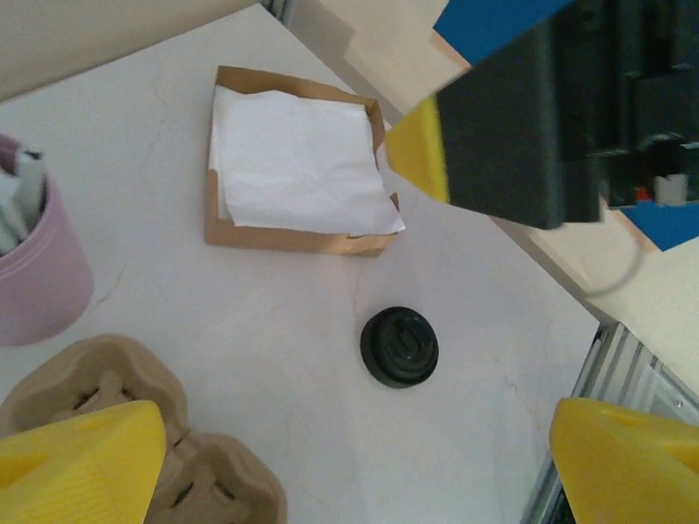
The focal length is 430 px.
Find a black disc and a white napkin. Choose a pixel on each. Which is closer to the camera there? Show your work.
Black disc: at (399, 341), depth ≈ 46.3 cm
White napkin: at (292, 157), depth ≈ 51.1 cm
Compare the depths: 46.3 < 51.1
Closer: black disc
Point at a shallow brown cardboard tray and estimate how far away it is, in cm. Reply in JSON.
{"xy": [222, 231], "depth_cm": 43.3}
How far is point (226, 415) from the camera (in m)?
0.399
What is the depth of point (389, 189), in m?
0.585
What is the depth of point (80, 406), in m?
0.336
